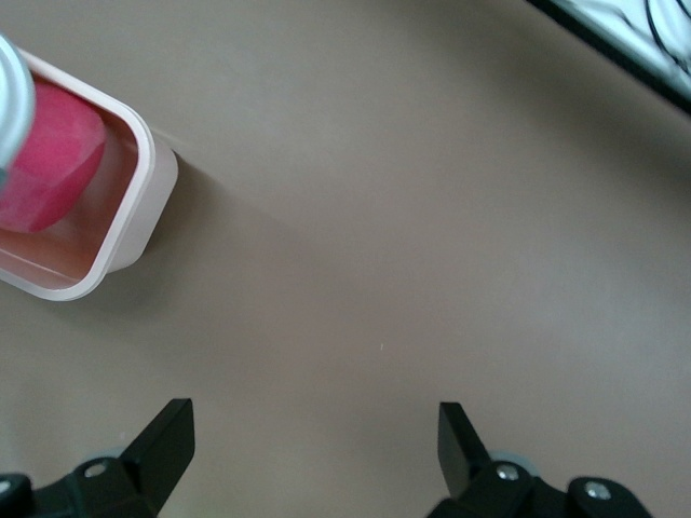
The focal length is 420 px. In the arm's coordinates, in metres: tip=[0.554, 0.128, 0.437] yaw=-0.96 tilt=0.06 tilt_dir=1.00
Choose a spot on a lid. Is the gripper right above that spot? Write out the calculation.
Lid: pixel (17, 96)
Where the gripper would land: (344, 283)
Gap right in the image: about -0.286 m
Gap up in the image: about 0.199 m
Image right, in the arm's axes = (cos(yaw), sin(yaw)) = (cos(-0.96), sin(-0.96)) = (0.574, -0.819)
Image up, in the arm's axes = (-sin(yaw), cos(yaw)) = (0.819, 0.574)
Move = gap right * image right + gap up * image up = -0.286 * (0.574, -0.819) + 0.199 * (0.819, 0.574) = (-0.001, 0.348) m
Target = tip + move = (0.554, 0.128) + (-0.001, 0.348) = (0.553, 0.476) m
Distance to move = sqrt((-0.001)^2 + 0.348^2) = 0.348 m
Lined up (within 0.02 m)? 0.348 >= 0.02, so no
